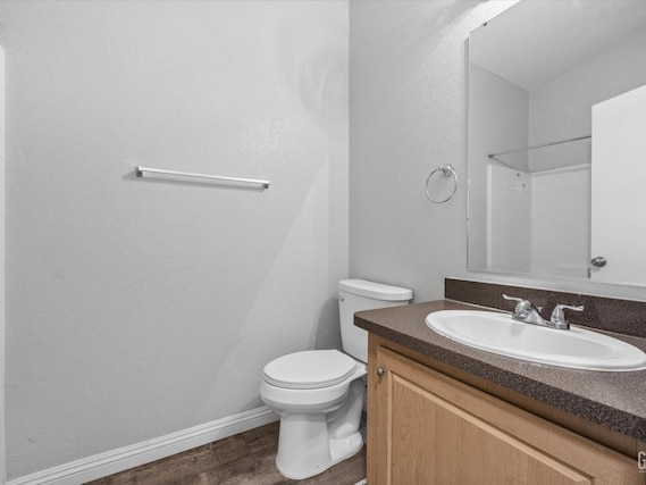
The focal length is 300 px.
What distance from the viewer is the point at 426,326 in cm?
92

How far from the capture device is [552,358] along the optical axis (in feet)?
2.13

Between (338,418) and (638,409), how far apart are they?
51.3 inches

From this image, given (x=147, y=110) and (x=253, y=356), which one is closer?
(x=147, y=110)

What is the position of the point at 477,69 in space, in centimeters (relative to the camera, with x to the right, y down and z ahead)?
(63, -71, 125)

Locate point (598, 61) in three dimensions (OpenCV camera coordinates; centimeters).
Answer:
(87, -57, 97)

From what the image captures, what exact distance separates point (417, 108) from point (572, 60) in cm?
60

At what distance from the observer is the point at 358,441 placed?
150 cm

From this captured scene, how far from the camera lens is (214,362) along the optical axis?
1535 millimetres

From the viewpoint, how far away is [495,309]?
115cm

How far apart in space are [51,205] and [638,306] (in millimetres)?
2004

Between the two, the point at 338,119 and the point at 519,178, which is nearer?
the point at 519,178

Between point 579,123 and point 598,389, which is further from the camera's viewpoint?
point 579,123

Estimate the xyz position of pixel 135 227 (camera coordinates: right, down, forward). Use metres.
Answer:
(-0.84, -0.07, 1.35)

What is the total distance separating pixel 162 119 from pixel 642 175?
5.80 ft

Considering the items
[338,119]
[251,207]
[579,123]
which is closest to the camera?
[579,123]

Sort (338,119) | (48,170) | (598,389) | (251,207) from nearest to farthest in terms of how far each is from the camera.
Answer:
(598,389)
(48,170)
(251,207)
(338,119)

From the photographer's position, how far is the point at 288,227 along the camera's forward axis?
174 centimetres

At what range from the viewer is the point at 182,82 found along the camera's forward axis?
4.74 ft

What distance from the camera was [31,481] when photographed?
1.17 m

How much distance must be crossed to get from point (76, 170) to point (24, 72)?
0.39 m

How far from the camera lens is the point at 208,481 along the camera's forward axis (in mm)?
1277

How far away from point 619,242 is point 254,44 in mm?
1792
